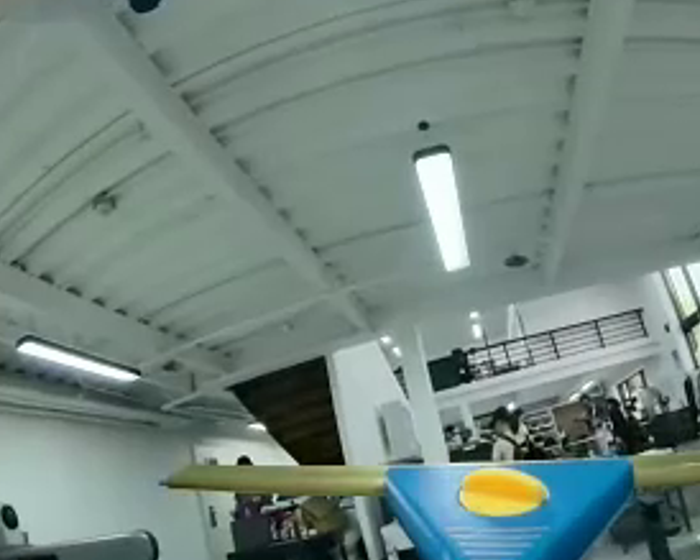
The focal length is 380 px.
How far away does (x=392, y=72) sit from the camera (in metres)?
1.903

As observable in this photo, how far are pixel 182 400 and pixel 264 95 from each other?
365.4 centimetres

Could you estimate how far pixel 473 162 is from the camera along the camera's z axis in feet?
8.029

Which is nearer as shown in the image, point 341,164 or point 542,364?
point 341,164

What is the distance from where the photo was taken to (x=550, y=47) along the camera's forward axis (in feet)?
5.622

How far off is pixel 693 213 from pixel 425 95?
2986mm

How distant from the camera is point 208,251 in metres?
2.968

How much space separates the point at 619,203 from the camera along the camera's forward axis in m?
2.801

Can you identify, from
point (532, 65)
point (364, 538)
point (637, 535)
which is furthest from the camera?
point (364, 538)

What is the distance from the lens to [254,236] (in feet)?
9.526

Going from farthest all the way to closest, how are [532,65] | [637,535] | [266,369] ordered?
[266,369] → [637,535] → [532,65]

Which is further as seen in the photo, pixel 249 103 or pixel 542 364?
pixel 542 364

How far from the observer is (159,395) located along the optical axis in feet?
15.360

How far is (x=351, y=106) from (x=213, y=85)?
65.8 cm

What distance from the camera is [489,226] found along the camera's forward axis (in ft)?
10.060

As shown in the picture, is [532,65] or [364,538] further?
[364,538]

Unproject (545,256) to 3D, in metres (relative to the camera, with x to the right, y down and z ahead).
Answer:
(1.805, -0.297, 3.424)

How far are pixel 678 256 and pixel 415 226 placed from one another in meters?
2.960

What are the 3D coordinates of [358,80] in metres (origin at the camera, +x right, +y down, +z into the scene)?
(-0.004, -0.962, 1.938)

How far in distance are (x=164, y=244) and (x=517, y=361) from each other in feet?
14.297

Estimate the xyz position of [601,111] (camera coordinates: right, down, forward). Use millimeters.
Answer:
(1221, -988, 1778)

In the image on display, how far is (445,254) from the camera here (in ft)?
8.995

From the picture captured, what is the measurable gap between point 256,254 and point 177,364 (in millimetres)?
1734
